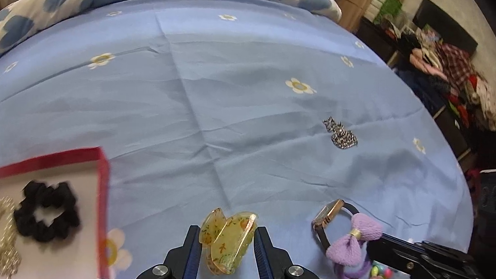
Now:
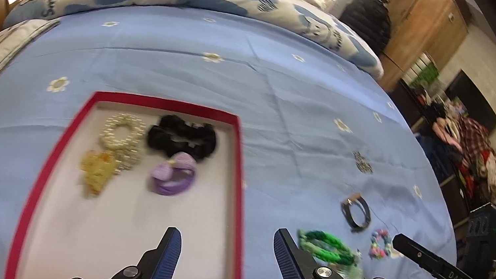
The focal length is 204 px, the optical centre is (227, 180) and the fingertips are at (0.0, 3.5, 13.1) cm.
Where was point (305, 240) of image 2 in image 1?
out of view
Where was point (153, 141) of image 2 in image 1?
[21, 228]
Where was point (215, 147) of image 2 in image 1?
[77, 211]
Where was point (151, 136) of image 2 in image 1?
[17, 222]
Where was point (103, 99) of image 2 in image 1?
out of view
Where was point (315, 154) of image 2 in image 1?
[256, 150]
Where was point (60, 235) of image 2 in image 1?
out of view
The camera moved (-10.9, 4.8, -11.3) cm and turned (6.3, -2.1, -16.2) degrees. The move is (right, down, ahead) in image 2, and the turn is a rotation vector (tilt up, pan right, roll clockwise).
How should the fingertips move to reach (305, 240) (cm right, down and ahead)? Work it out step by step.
Same point in image 1: out of view, so can't triangulate
Depth by eye ≈ 22.1 cm
Right of the camera ≈ 9.3 cm
Down from the camera ≈ 7.2 cm
Offset = (right, down, depth) - fingertips = (9.3, 7.2, 22.1) - (0.0, 3.5, 13.1) = (9.3, 3.7, 9.0) cm
Is that point where the fingertips would close? no
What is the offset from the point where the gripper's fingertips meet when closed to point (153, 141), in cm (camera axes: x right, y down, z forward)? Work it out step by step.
Same point in image 1: (21, 228)
Lens distortion: too large to triangulate
Depth by eye ≈ 22.7 cm
Right of the camera ≈ -8.7 cm
Down from the camera ≈ -4.6 cm
Offset = (right, down, depth) - fingertips = (-8.7, -4.6, 22.7) - (0.0, 3.5, 13.1) = (-8.7, -8.1, 9.6) cm
Is that point where the fingertips would close? no
